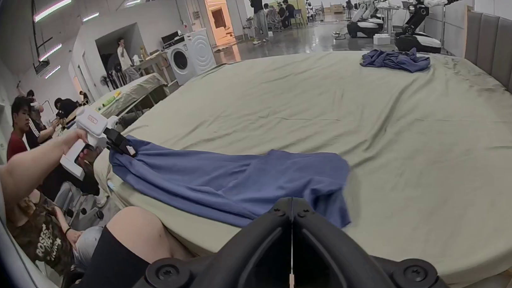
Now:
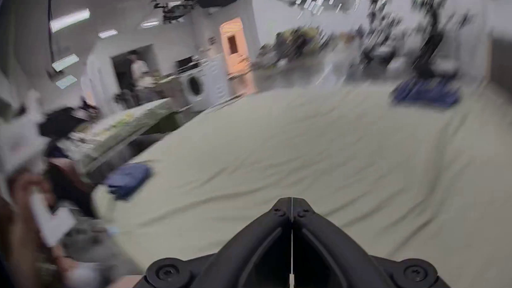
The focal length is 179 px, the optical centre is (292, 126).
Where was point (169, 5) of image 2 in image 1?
out of view
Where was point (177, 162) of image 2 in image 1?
[164, 123]
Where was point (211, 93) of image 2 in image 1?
[197, 66]
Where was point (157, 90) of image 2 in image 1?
[143, 68]
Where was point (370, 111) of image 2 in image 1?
[337, 74]
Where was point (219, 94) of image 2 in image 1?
[204, 66]
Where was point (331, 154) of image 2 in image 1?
[293, 106]
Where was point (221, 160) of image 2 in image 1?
[201, 116]
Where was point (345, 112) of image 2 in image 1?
[314, 74]
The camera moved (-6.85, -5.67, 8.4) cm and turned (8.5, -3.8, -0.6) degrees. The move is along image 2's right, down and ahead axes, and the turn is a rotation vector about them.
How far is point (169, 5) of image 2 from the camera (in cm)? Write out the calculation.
Same point in image 1: out of view, so can't triangulate
Depth ≈ 496.2 cm
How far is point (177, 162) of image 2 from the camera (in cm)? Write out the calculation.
Same point in image 1: (164, 123)
Lens distortion: too large to triangulate
Depth ≈ 58.5 cm
